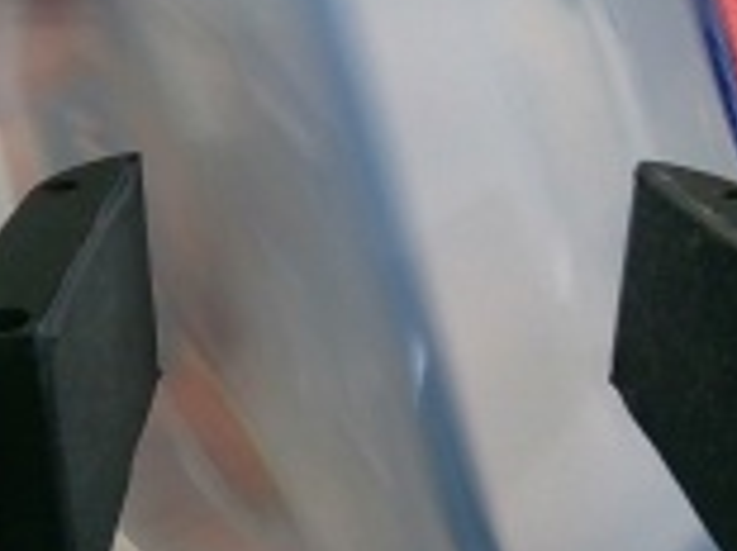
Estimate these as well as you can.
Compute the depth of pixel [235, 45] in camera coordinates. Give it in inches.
4.6 inches

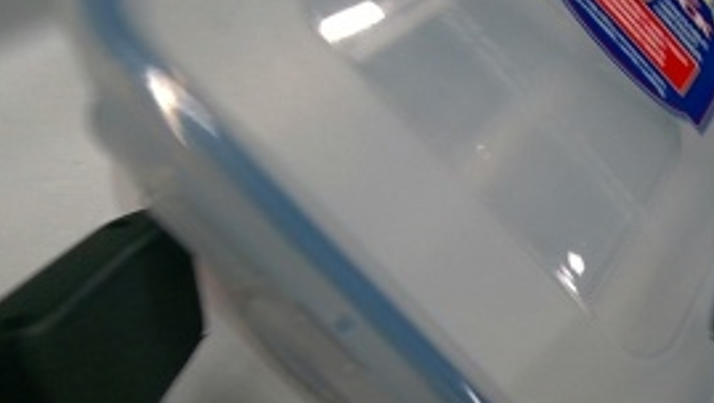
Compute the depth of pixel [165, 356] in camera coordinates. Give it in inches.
3.3 inches

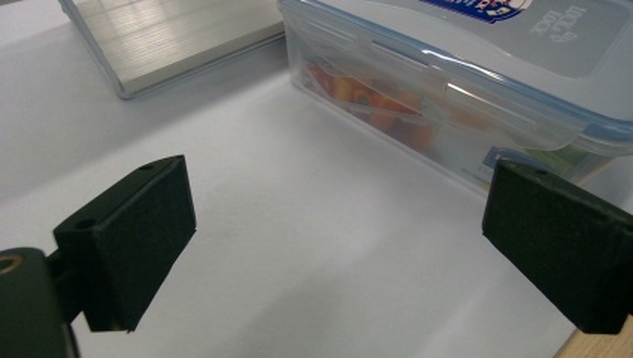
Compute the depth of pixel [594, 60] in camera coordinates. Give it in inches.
6.0 inches

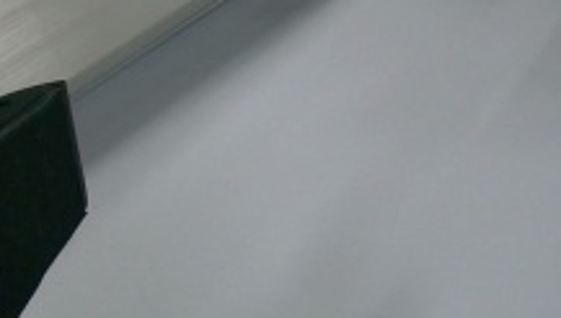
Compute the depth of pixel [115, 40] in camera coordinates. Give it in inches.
11.2 inches

